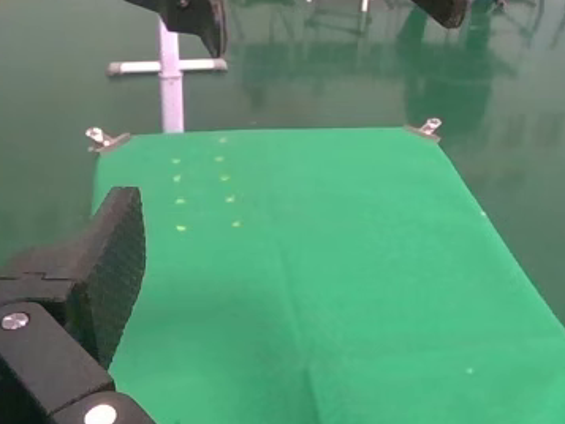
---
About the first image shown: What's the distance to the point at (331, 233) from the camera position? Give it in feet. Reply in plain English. Along the camera's viewing axis, the point at (331, 233) is 3.5 feet out.
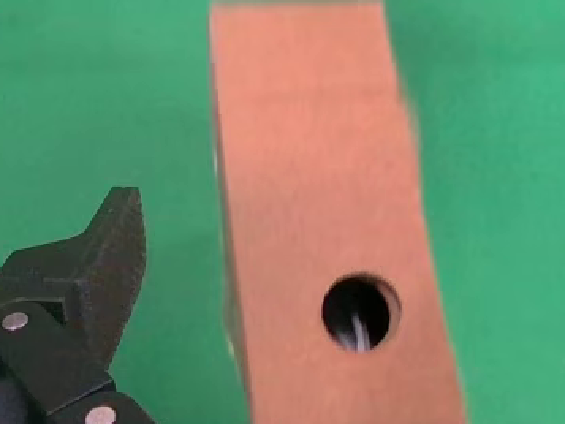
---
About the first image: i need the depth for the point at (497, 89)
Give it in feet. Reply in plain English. From the look of it, the point at (497, 89) is 11.2 feet from the camera.
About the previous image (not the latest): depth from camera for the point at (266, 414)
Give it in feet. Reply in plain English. The camera is separated from the point at (266, 414) by 2.6 feet.
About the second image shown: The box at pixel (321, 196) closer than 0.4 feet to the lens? no
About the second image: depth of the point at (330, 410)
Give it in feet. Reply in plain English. From the look of it, the point at (330, 410) is 0.5 feet from the camera.
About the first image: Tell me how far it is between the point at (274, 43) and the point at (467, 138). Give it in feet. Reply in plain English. The distance of the point at (274, 43) from the point at (467, 138) is about 4.7 feet.
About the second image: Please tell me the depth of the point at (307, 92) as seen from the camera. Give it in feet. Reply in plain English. The picture puts the point at (307, 92) at a depth of 0.6 feet.
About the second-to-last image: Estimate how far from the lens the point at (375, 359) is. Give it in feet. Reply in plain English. The point at (375, 359) is at a depth of 2.8 feet.
